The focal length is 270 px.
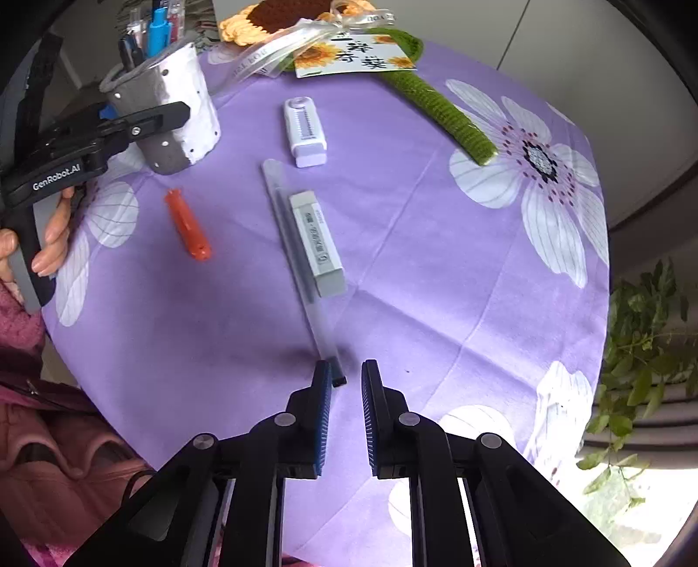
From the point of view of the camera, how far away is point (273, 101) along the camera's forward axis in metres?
0.191

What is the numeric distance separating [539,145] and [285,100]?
0.269 meters

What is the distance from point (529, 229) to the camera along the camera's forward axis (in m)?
0.172

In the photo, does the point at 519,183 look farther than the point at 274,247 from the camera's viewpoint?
Yes

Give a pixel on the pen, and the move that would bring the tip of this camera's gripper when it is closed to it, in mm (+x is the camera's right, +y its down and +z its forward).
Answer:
(301,270), offset (-27, -52, 20)

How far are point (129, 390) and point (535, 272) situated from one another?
0.958ft

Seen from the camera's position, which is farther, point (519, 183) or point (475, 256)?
point (519, 183)

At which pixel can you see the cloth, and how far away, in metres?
(415, 261), 0.156 metres

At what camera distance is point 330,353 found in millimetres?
139

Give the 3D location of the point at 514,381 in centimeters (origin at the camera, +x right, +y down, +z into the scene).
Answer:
(10.4, 5.2, 13.9)

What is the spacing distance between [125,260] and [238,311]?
0.347 ft

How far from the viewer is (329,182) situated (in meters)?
0.168

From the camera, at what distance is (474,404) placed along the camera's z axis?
5.30 inches

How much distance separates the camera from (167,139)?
13.4 cm

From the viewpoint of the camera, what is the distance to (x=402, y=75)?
18.0cm

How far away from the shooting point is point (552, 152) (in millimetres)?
205

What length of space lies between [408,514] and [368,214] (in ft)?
0.606

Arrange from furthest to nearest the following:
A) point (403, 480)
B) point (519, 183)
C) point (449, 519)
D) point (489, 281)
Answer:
point (519, 183) > point (489, 281) > point (403, 480) > point (449, 519)

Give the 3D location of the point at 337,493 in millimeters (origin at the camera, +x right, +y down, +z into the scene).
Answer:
(-5, 107, 119)
